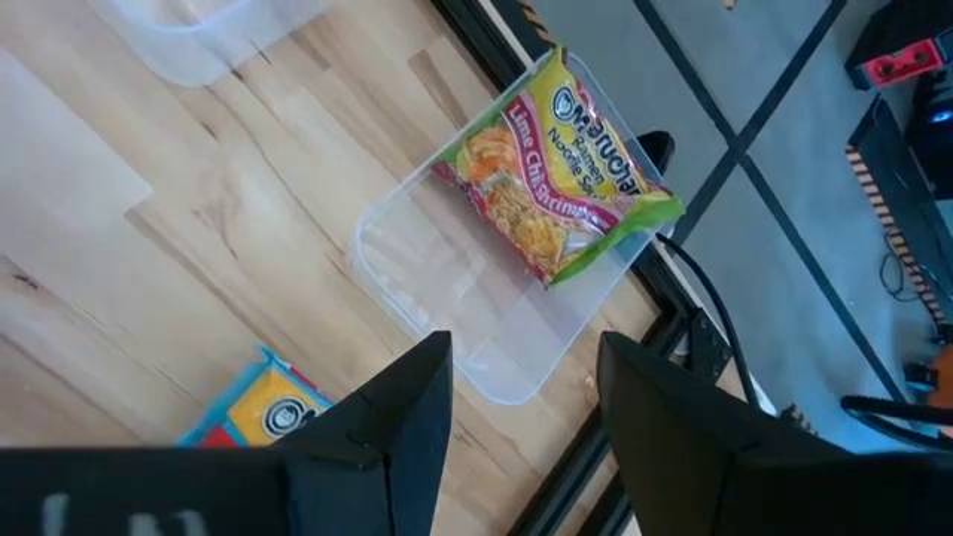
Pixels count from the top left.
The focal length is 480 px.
What depth would a depth sensor at the camera report for the green-edged packet seen at x=559, y=177 (m)? Answer: 0.314 metres
how much left or right till im lined up with the green-edged packet seen at x=559, y=177
Answer in m. Answer: right: 0.038 metres
